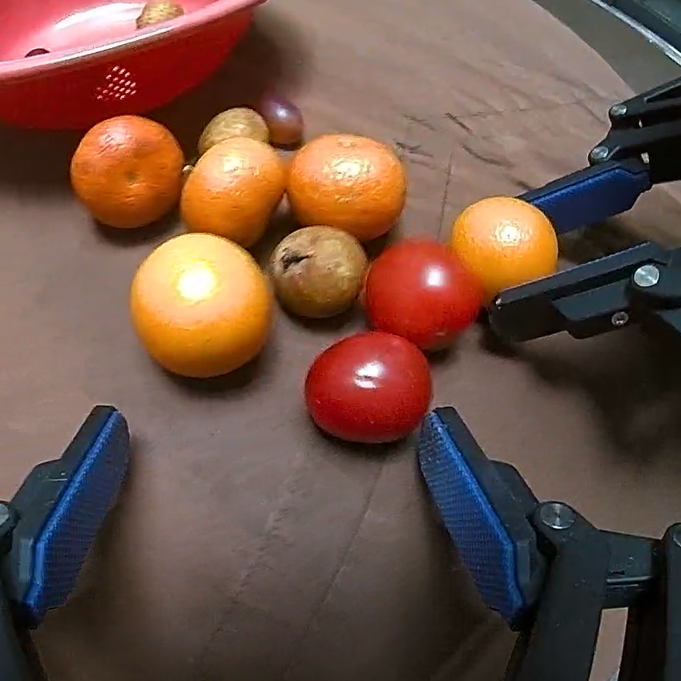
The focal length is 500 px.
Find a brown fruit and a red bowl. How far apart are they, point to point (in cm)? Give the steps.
Brown fruit: pixel (317, 263), depth ≈ 13.5 cm
Red bowl: pixel (32, 35), depth ≈ 24.1 cm
Offset across the image ≈ 21.0 cm
Depth offset = 24.1 − 13.5 = 10.6 cm
Distance = √(offset across the image² + depth offset²) = √(21.0² + 10.6²) = 23.5 cm
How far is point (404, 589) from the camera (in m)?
0.108
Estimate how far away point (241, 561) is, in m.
0.112
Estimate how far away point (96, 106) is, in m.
0.175
